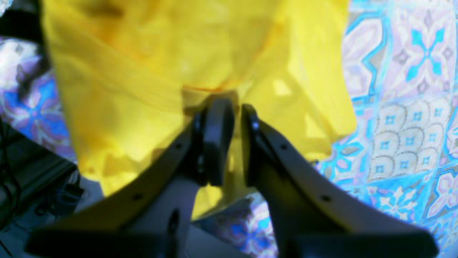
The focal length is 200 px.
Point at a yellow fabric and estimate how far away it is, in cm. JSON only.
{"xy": [147, 55], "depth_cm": 13.8}
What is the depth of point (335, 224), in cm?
4.8
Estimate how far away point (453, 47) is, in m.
0.181
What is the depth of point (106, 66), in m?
0.134
